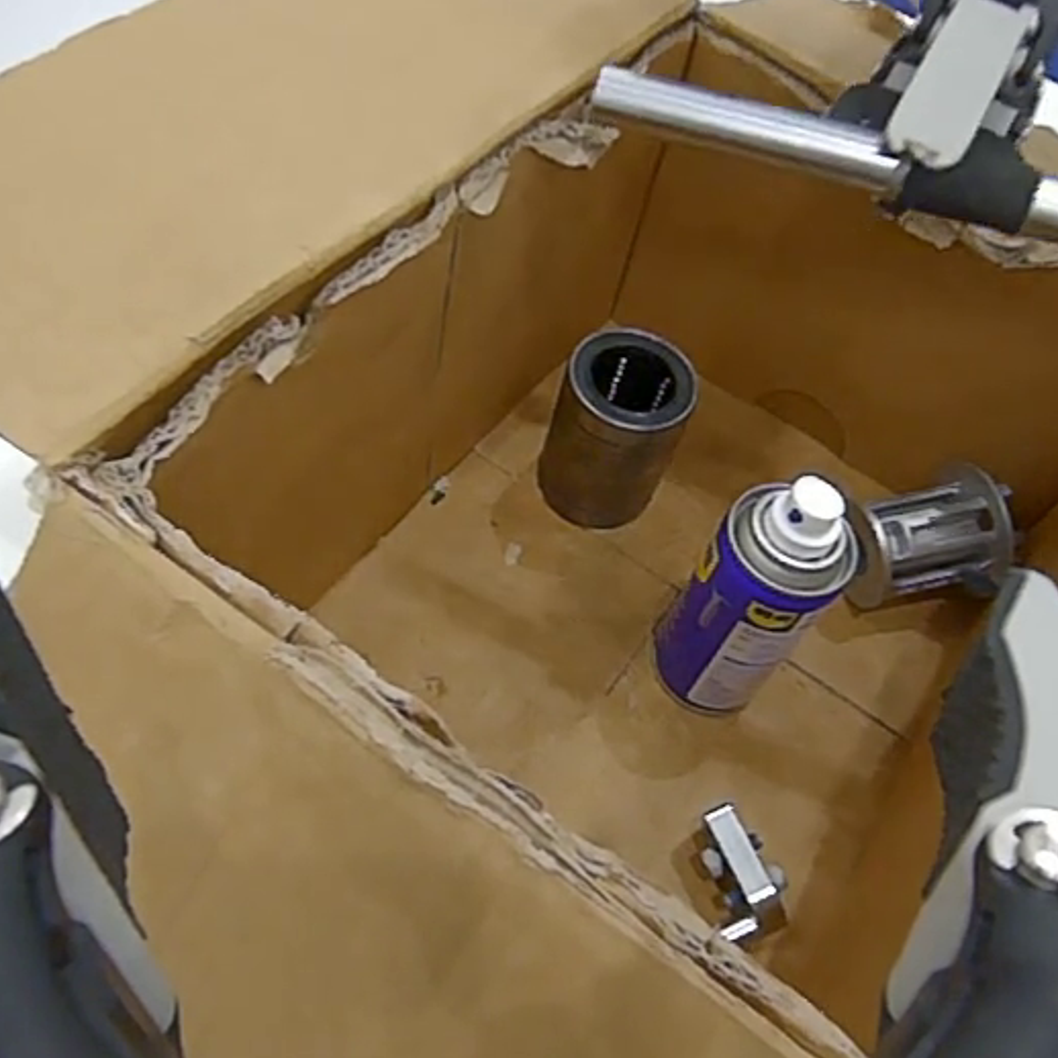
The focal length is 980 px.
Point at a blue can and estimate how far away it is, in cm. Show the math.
Pixel: (783, 556)
Edge pixels: (705, 553), (803, 627)
Size in the image = √((803 − 705)² + (627 − 553)²) = 123 px
Real size ≈ 3.9 cm
Depth = focal length × real size ÷ size in the image = 980 × 3.9 ÷ 123 = 31.1 cm
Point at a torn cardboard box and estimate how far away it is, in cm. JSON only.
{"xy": [274, 256], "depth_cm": 25.2}
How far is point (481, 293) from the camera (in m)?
0.34
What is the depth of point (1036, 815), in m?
0.09
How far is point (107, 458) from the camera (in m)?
0.22
